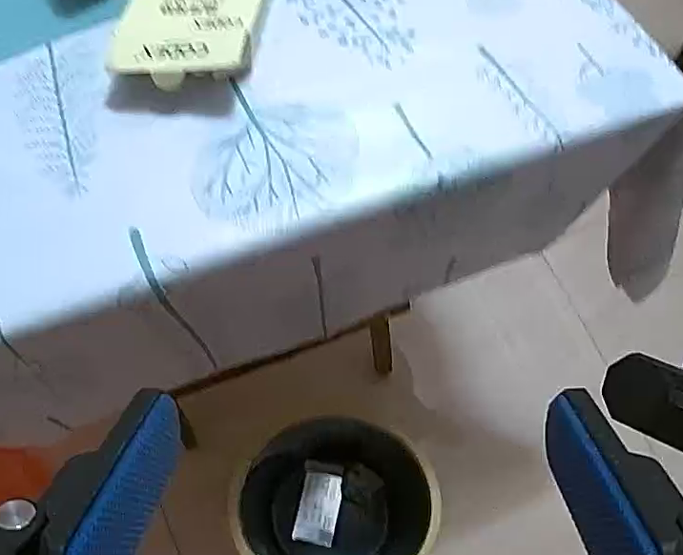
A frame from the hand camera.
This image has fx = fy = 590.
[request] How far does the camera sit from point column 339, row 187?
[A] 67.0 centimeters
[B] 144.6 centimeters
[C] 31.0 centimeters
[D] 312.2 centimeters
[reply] [C]
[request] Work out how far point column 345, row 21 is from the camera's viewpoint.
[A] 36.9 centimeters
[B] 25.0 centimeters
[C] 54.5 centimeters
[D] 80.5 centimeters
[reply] [A]
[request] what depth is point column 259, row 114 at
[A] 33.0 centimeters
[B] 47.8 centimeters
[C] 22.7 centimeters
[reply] [A]
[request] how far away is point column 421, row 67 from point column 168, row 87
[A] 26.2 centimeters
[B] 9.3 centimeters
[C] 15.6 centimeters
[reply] [C]
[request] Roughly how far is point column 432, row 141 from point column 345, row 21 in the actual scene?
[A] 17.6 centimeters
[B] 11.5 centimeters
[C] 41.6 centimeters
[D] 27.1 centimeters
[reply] [B]
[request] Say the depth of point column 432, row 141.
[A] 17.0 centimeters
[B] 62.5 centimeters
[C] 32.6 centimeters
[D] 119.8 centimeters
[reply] [C]
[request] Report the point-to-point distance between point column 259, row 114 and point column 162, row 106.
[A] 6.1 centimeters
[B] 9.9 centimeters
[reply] [A]
